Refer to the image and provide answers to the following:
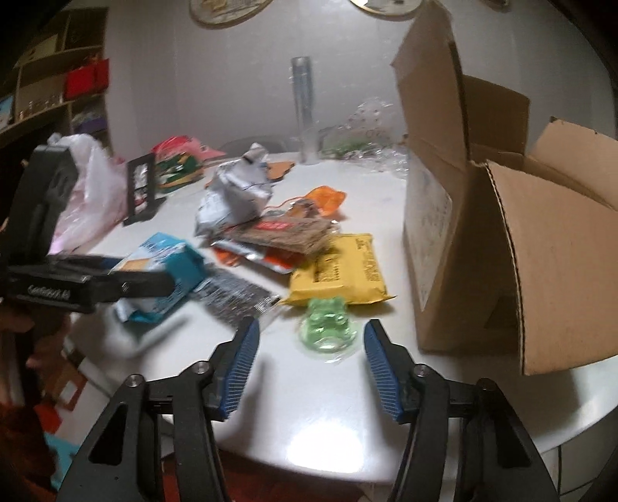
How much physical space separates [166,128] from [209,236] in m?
1.484

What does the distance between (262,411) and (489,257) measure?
0.137 metres

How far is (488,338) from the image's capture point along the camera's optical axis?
0.113 m

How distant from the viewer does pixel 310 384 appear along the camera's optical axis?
0.123m

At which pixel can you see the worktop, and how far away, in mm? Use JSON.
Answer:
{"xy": [328, 417], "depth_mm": 105}

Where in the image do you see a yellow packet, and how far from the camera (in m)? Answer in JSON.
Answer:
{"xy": [342, 270], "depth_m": 0.176}

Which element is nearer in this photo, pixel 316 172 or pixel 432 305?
pixel 432 305

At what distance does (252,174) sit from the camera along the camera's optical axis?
241 millimetres

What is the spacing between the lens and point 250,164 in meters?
0.235

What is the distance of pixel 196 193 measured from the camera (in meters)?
0.472

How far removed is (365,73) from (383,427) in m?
1.274

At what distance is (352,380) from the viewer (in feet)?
0.403

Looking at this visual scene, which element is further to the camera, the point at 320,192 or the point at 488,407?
the point at 320,192

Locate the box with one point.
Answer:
[514,239]

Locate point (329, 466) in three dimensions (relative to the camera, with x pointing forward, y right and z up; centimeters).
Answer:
(8.2, 1.0, -9.7)

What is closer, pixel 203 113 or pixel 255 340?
pixel 255 340

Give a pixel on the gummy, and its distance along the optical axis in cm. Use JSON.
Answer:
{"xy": [328, 323], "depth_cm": 13.9}

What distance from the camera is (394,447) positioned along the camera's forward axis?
0.282ft

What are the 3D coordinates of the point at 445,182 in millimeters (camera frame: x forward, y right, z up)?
(92, 63, 37)

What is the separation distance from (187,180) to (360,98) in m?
0.906

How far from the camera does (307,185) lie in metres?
0.426
